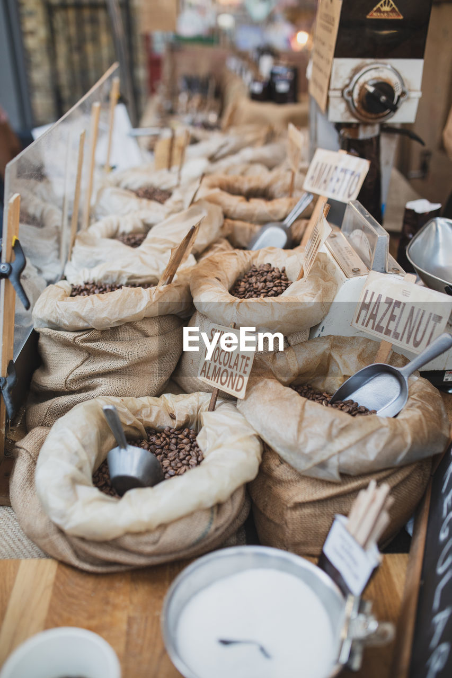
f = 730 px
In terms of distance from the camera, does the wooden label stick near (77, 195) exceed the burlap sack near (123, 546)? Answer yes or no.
yes

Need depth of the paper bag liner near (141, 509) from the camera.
104.5 cm

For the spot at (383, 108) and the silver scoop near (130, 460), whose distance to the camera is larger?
the spot at (383, 108)

